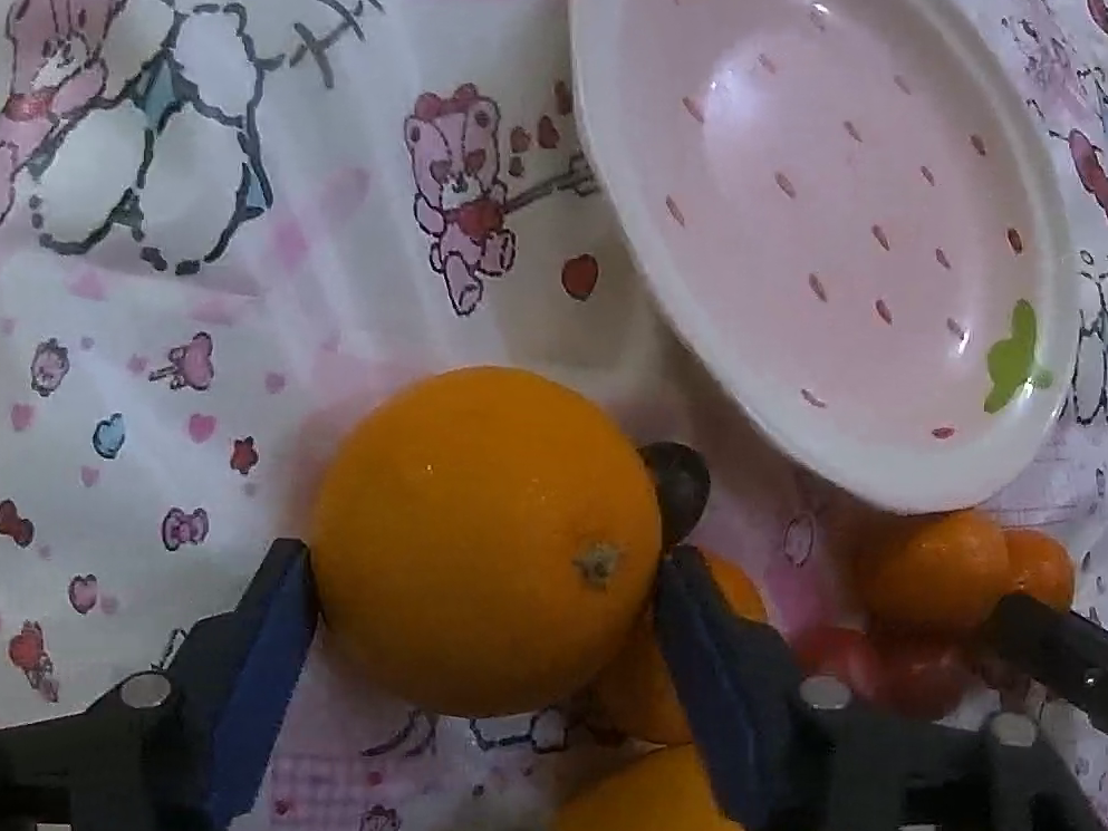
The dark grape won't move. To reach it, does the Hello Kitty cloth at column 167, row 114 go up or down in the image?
down
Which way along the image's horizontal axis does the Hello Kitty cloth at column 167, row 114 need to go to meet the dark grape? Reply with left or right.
right
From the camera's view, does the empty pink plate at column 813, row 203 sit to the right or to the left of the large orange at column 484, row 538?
right
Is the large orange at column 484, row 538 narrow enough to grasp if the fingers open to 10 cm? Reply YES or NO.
YES
